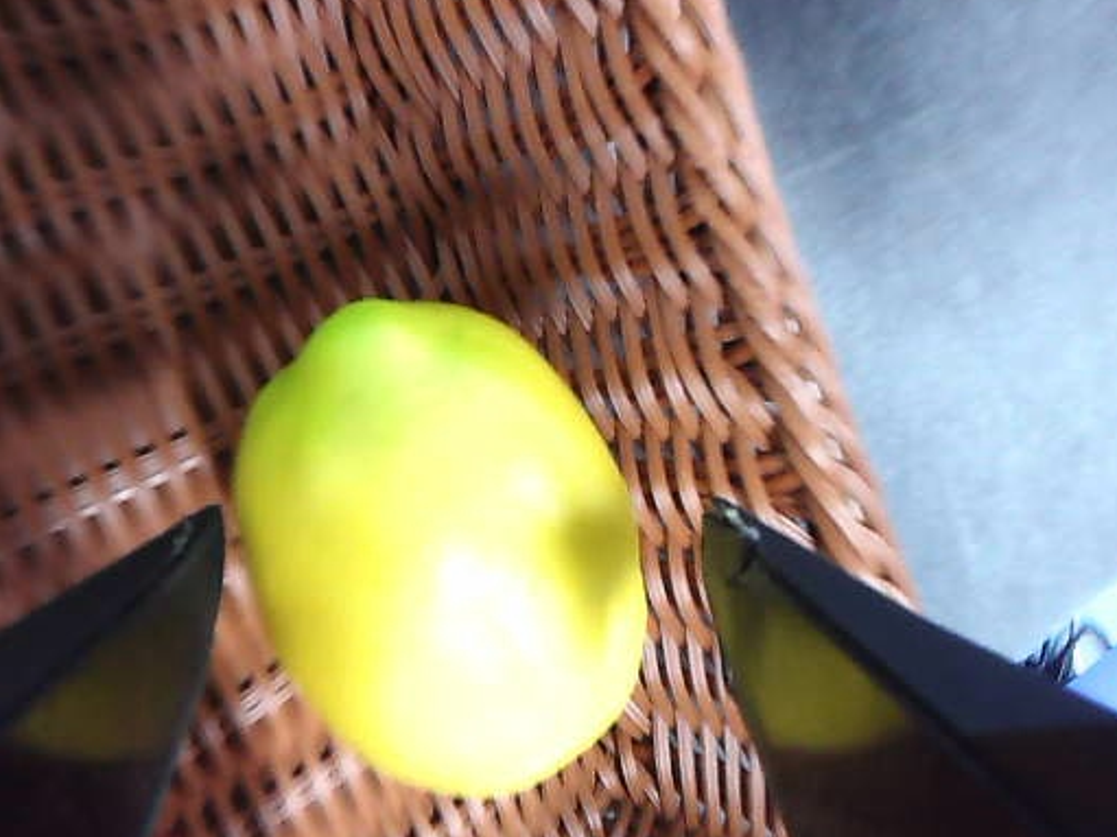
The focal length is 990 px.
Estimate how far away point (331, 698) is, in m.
0.13
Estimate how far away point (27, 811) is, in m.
0.08
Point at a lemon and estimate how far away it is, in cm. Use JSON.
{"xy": [438, 545], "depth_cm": 12.2}
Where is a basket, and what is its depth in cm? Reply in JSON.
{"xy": [189, 138], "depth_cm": 16.4}
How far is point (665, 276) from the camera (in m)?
0.16
